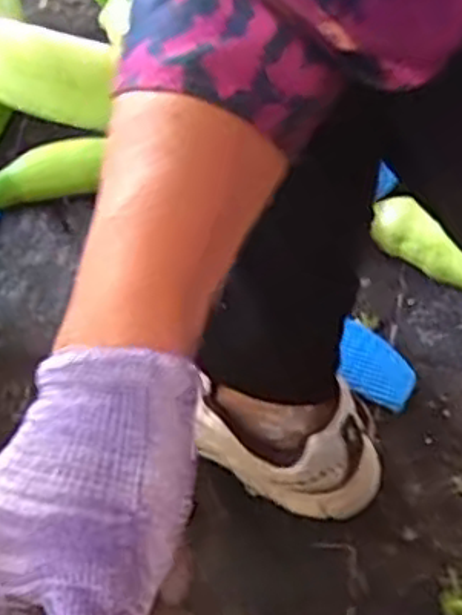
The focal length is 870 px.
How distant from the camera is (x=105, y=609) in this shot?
0.770 feet

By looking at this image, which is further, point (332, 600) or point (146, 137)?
point (332, 600)

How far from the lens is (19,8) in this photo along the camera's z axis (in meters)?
0.924

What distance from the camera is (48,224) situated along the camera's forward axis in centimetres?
80.6

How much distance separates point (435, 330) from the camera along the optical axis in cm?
73.6

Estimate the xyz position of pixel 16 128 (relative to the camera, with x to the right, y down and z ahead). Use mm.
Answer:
(-208, -174, 831)

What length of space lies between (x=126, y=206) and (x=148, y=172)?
0.053 ft

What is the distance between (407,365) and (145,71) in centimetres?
43.2

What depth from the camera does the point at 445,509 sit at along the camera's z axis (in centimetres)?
64.6

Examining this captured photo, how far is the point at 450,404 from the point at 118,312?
483 mm

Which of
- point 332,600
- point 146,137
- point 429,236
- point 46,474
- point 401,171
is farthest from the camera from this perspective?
point 429,236

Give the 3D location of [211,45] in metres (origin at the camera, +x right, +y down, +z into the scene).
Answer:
(-0.007, -0.094, 0.310)

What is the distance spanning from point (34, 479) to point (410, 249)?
1.846 ft

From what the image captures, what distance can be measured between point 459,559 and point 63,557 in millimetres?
453

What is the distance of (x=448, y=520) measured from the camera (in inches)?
25.21

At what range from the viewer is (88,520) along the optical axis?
23.9 centimetres

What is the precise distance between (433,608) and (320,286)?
245 millimetres

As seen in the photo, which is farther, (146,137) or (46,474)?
(146,137)

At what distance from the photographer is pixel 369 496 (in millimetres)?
639

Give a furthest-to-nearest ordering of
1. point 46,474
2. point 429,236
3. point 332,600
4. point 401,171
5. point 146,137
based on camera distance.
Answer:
1. point 429,236
2. point 332,600
3. point 401,171
4. point 146,137
5. point 46,474

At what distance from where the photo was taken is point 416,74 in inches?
13.86

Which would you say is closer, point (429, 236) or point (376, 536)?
point (376, 536)

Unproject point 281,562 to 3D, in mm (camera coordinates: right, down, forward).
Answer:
(40, 204, 700)
